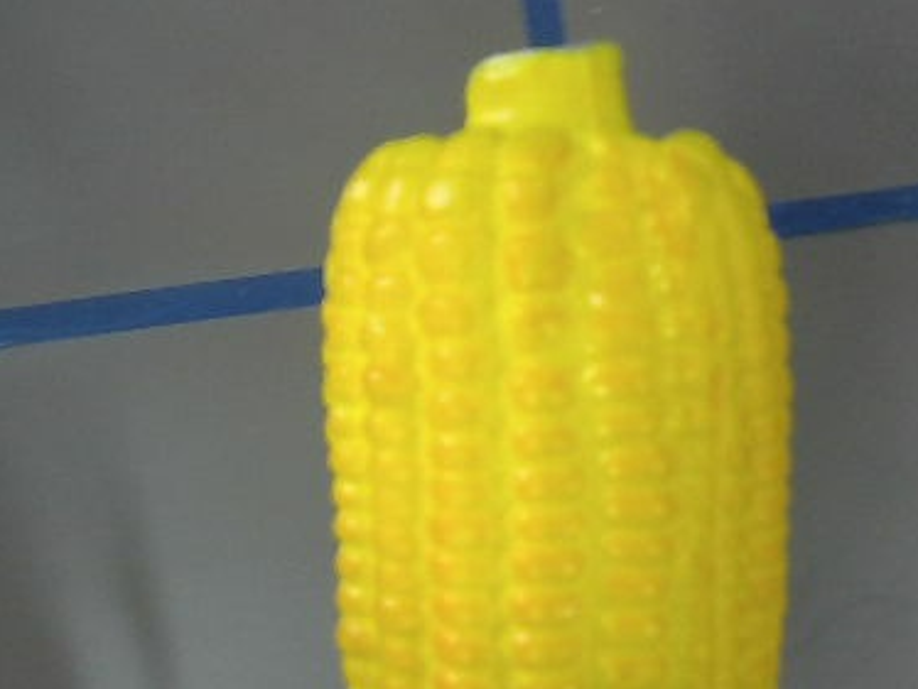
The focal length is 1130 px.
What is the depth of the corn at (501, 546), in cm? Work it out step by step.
Real size ≈ 4.5 cm
Endpoints: (339, 546), (786, 546)
Apparent size = 786 − 339 = 447 px
Distance = focal length × real size ÷ apparent size = 1130 × 4.5 ÷ 447 = 11.4 cm
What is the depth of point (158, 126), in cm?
29.6
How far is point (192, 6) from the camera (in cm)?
29.5
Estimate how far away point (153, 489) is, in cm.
29.9
